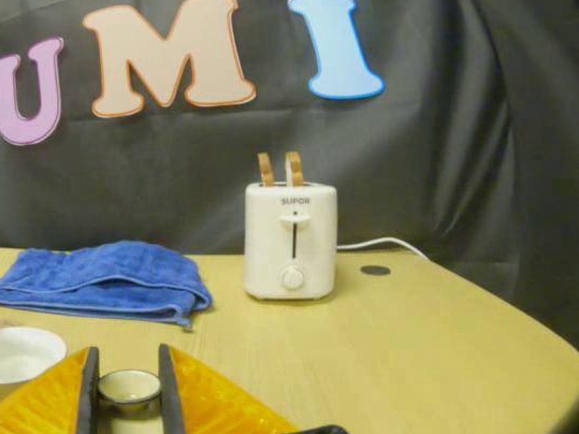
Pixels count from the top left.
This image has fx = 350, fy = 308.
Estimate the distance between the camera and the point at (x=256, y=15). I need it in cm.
67.3
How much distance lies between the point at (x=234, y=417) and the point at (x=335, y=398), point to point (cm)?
20.5
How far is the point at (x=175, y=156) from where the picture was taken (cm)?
71.7
